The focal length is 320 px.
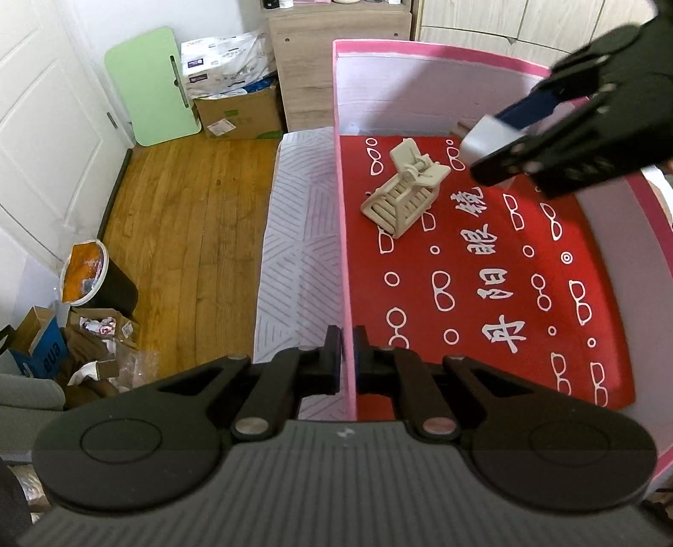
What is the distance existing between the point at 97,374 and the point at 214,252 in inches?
21.99

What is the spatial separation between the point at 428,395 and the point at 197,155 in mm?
1430

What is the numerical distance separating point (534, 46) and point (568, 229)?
1083 mm

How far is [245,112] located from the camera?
1.123 m

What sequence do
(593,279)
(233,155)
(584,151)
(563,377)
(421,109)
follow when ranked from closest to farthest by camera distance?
1. (584,151)
2. (563,377)
3. (593,279)
4. (421,109)
5. (233,155)

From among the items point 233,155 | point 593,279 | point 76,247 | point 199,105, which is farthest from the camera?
point 233,155

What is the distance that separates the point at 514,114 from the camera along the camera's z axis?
17.3 centimetres

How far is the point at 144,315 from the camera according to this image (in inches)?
36.80

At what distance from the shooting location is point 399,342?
176mm

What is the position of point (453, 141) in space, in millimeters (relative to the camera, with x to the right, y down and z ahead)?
(102, -115, 251)

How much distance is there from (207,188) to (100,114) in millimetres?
678

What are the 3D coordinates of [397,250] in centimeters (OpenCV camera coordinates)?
(3.9, -1.4, 20.2)

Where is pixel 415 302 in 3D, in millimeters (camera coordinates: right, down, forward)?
(47, 17, 186)

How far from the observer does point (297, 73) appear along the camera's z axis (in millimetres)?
905

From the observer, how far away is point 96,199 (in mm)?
1034

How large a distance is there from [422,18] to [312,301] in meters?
0.987

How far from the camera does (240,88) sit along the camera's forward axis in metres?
1.054

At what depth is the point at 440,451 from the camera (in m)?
0.053

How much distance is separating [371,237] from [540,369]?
0.454 ft

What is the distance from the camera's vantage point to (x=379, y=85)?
21.4 centimetres

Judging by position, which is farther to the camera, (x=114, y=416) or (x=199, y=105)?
(x=199, y=105)

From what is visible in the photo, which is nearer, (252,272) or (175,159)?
(252,272)

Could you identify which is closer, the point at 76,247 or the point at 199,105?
the point at 76,247
